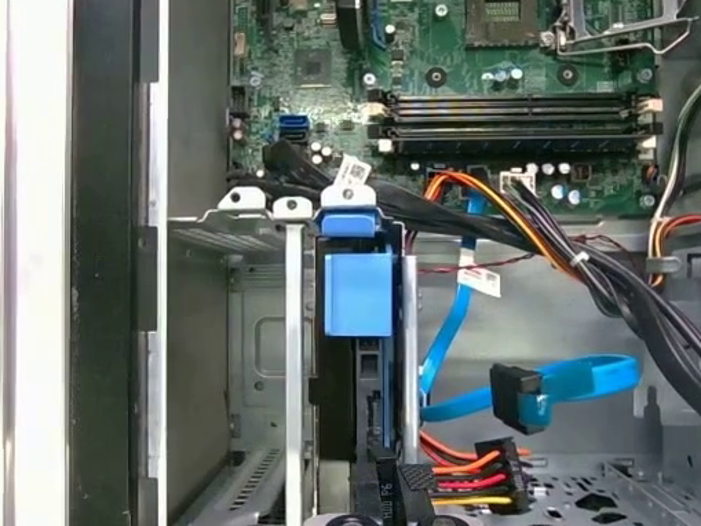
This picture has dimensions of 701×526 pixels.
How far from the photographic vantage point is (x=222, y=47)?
30.8cm

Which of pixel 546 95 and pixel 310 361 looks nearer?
pixel 310 361

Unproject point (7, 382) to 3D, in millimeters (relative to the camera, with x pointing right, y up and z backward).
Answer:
(-217, -75, -341)

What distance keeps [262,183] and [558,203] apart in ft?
0.545

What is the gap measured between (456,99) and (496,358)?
0.150 m

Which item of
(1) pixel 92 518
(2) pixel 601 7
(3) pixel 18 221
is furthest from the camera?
(3) pixel 18 221

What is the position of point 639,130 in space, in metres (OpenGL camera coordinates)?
(0.157, 0.072, -0.295)

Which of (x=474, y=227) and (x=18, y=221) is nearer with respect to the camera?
(x=474, y=227)

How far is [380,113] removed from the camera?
299mm

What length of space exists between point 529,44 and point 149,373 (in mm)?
271

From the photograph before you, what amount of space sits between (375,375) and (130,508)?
83mm

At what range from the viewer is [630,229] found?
0.315 metres

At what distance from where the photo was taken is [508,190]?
28.5 cm

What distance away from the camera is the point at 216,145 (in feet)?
0.952

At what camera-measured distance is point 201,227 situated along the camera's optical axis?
203mm

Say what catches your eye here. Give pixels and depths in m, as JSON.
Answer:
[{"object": "disk", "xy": [372, 395], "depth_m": 0.176}]

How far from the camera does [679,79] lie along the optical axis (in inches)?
12.55

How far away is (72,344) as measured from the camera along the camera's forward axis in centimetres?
16.0
